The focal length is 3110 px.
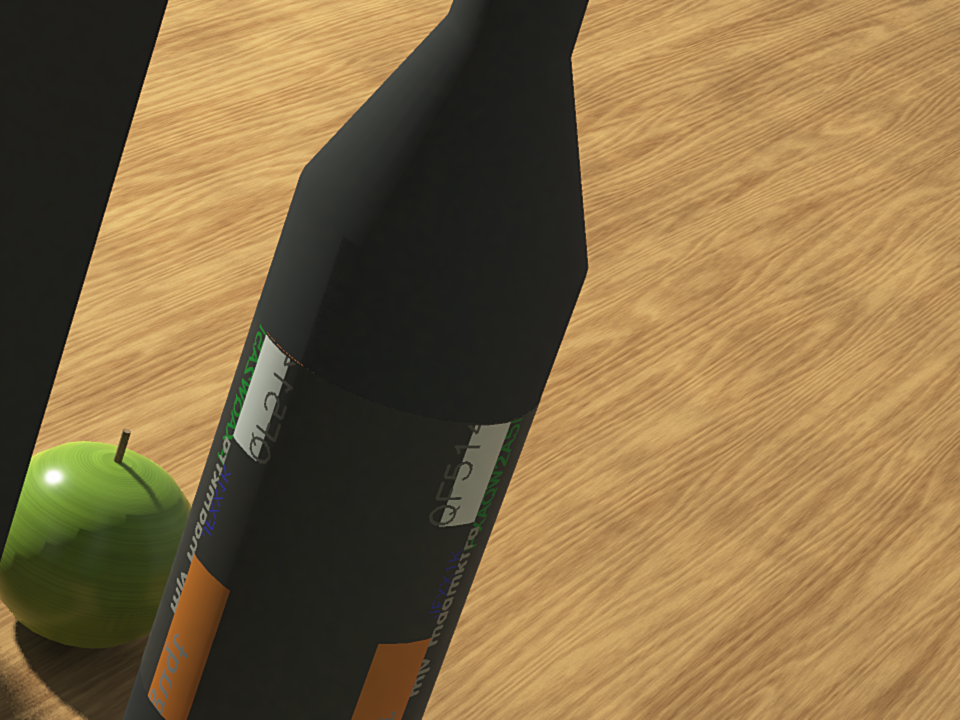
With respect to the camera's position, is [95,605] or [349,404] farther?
[95,605]

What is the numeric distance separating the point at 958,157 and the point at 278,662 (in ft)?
2.915

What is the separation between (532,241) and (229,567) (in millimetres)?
117

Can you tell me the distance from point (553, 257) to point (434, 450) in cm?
5.6

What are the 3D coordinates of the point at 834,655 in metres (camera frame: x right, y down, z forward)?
(0.120, 0.100, 1.056)

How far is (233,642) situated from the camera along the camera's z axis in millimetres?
791

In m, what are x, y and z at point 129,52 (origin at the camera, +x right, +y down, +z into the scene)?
(-0.062, -0.055, 0.553)

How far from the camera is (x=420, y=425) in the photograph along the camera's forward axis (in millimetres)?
760

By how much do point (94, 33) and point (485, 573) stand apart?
0.501 meters

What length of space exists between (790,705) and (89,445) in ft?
0.850

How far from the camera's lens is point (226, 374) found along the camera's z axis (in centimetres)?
109.9

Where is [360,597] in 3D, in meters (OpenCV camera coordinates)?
(-0.030, 0.060, 0.780)

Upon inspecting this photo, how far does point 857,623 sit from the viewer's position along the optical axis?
1084mm

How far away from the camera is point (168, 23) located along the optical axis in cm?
140.2

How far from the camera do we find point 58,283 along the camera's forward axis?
0.572 meters

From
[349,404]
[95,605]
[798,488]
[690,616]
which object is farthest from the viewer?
[798,488]

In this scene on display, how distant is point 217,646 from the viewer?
794mm

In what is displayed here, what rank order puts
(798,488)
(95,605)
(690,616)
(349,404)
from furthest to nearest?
1. (798,488)
2. (690,616)
3. (95,605)
4. (349,404)

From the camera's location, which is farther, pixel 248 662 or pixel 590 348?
pixel 590 348

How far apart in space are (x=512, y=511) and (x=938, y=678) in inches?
6.17

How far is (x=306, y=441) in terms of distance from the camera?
76.7cm

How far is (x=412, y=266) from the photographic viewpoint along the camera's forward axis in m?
0.744

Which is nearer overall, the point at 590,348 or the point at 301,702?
the point at 301,702
